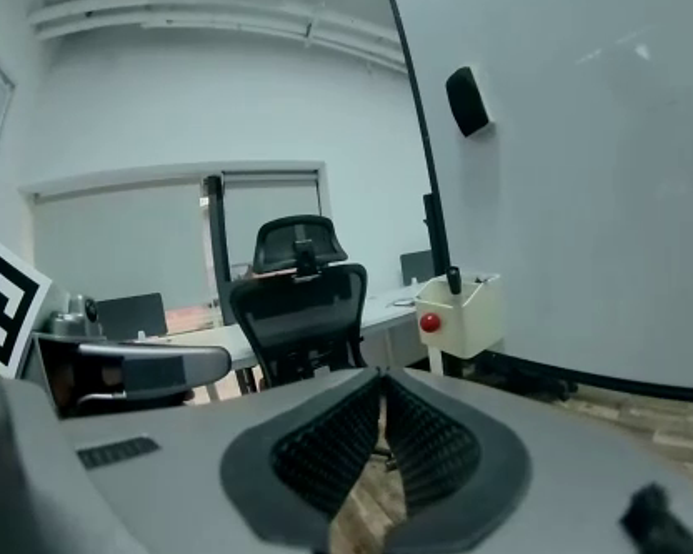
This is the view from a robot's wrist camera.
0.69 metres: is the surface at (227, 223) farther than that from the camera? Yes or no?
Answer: yes
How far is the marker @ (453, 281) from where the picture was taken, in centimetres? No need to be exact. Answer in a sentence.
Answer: From the lens, the marker @ (453, 281) is about 30 centimetres away.
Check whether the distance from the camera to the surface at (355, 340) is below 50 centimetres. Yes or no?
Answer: no
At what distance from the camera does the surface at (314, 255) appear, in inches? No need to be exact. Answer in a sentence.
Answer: The camera is separated from the surface at (314, 255) by 34 inches.
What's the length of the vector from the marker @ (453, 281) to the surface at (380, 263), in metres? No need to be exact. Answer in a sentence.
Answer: The surface at (380, 263) lies at a distance from the marker @ (453, 281) of about 1.72 metres.
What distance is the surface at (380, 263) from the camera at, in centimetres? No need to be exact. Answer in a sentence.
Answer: The depth of the surface at (380, 263) is 202 centimetres.
